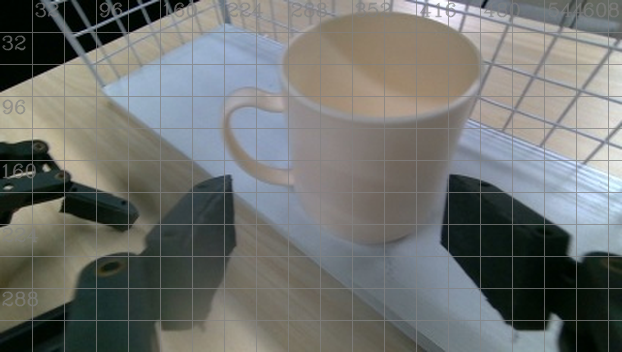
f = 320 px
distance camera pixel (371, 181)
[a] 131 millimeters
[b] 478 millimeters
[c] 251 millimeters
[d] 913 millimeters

[a] 131 millimeters

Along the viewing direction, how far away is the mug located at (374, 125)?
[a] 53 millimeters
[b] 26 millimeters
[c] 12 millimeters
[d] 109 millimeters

[d] 109 millimeters

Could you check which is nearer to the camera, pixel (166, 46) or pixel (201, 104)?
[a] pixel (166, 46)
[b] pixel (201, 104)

[b] pixel (201, 104)

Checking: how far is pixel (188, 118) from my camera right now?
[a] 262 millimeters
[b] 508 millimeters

[a] 262 millimeters

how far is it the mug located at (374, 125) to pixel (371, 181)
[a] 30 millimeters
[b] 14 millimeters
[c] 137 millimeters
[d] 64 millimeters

[a] 30 millimeters

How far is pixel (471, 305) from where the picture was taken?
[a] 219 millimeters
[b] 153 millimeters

[b] 153 millimeters

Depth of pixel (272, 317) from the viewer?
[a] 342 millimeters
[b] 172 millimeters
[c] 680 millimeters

[b] 172 millimeters

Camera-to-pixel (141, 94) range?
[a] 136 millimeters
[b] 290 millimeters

[b] 290 millimeters

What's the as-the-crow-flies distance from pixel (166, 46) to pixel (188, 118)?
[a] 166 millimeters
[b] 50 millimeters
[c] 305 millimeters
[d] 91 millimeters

[a] 166 millimeters

